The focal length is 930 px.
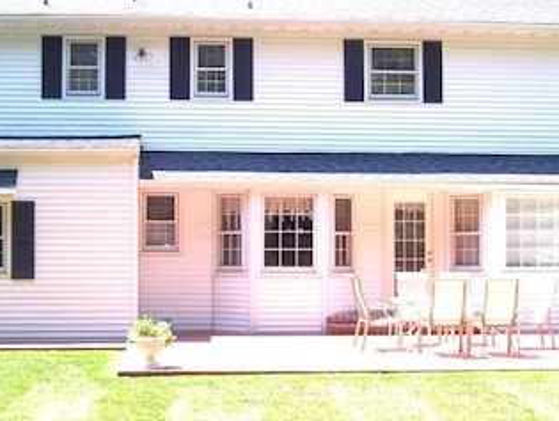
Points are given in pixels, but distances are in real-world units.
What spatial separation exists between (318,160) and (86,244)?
448 centimetres

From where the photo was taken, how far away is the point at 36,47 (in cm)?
1708

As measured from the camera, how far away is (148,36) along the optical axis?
1714cm

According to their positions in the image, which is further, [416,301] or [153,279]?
[153,279]

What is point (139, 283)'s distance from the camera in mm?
16600

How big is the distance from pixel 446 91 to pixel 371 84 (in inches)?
55.5

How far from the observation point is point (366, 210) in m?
16.7

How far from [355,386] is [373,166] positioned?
6764 millimetres

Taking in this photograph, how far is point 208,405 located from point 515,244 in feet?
29.0

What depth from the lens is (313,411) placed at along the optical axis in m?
8.93

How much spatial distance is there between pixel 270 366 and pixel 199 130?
21.9ft

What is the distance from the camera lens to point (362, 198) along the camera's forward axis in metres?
16.7

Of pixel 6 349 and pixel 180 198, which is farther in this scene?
pixel 180 198

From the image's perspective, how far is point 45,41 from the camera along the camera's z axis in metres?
17.0

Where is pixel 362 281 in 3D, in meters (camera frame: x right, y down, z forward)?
(1.49, 1.28, 16.80)

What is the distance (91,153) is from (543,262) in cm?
805

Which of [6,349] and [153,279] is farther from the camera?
[153,279]

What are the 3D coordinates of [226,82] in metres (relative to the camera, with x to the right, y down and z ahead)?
(-0.99, -2.37, 17.33)

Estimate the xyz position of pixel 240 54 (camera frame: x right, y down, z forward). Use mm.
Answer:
(-723, -2874, 17216)

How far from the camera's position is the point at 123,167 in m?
14.8

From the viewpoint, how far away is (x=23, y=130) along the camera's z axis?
17.0m
